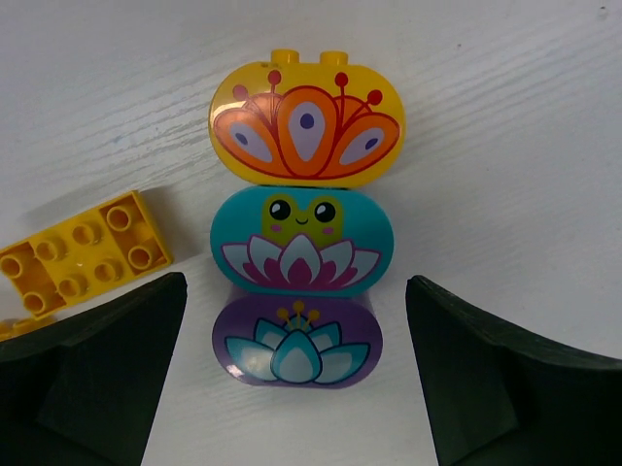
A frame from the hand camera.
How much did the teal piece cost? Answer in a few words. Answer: Can't tell from the photo.
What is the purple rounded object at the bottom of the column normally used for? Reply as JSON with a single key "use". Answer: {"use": "building and stacking as a toy"}
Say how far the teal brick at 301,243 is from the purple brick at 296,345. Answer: approximately 0.039 metres
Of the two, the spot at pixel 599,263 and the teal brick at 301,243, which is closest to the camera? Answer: the teal brick at 301,243
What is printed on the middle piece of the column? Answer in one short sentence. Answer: It shows a smiling green frog face above a pink and white flower.
